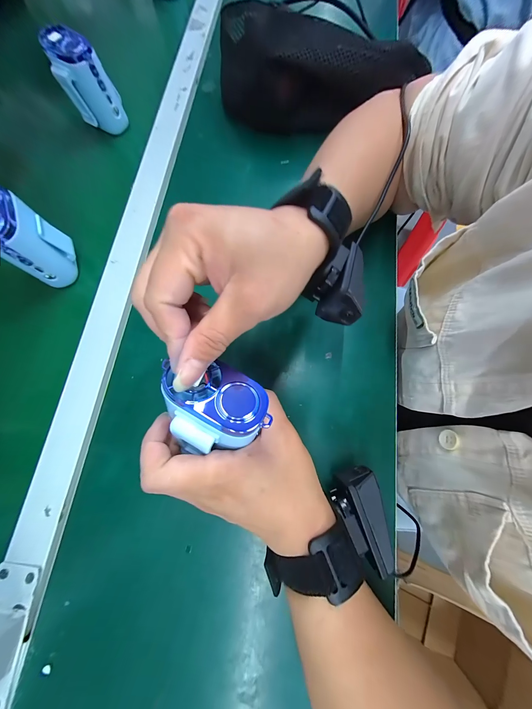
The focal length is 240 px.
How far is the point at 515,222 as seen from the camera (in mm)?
152

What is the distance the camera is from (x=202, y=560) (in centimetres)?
21.3

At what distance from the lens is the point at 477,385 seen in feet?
0.568

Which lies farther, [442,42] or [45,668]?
[442,42]

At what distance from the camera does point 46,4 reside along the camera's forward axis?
0.533 meters

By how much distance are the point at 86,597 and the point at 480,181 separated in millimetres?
459

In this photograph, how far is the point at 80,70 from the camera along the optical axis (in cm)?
29.2

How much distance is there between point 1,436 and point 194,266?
690mm

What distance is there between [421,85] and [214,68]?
1.056 ft

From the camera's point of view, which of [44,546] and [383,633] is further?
[44,546]

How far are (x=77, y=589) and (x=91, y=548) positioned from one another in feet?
0.104

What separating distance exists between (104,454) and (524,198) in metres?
0.382

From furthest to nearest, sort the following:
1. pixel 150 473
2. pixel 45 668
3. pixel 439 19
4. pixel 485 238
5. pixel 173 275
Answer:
pixel 439 19 → pixel 45 668 → pixel 485 238 → pixel 150 473 → pixel 173 275

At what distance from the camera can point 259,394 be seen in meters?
0.149

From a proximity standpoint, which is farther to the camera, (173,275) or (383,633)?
(383,633)

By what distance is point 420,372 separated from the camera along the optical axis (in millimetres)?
208

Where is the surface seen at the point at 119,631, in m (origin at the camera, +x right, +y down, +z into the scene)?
(-0.121, 0.229, 0.201)

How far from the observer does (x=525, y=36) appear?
5.74 inches

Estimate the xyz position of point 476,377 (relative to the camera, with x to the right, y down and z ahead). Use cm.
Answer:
(15.0, 1.6, 17.2)

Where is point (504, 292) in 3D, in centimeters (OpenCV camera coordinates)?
(15.5, -4.0, 15.8)

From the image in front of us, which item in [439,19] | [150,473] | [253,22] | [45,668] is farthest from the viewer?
[439,19]

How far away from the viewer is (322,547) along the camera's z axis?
149mm

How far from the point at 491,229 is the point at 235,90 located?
391mm
